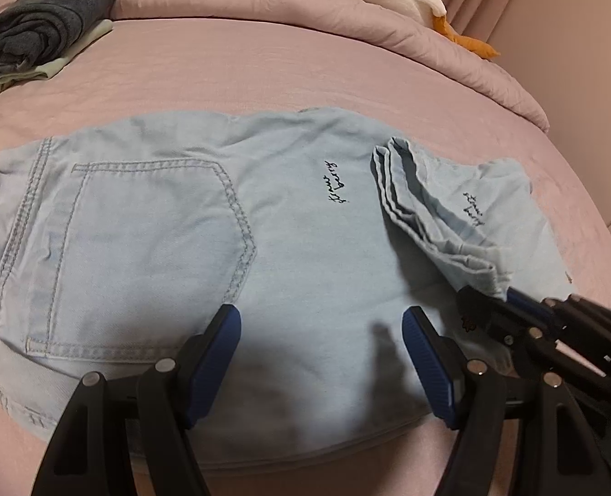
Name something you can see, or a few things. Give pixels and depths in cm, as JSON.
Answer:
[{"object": "pink bed", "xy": [242, 63], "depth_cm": 25.6}, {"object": "pants", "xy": [178, 224], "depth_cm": 12.3}]

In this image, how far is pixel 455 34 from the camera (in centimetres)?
57.6

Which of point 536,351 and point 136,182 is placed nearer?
point 536,351

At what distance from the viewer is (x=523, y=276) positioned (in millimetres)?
148

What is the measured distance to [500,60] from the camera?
991 millimetres

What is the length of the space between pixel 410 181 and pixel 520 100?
0.751 metres

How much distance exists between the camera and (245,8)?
336mm

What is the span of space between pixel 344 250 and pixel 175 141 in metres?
0.112

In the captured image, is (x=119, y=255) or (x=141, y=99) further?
(x=141, y=99)

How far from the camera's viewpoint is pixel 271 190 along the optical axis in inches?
5.96

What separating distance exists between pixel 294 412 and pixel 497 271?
11.3 cm

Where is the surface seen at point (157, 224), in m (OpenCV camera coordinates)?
(-0.070, -0.011, 0.119)

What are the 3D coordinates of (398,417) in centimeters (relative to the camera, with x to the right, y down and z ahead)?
(4.1, 7.8, 10.6)

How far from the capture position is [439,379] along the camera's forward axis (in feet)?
0.231

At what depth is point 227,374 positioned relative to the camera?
0.327ft

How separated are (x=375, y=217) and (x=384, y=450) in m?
0.130

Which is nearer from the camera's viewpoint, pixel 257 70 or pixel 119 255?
pixel 119 255

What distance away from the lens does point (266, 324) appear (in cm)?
11.7
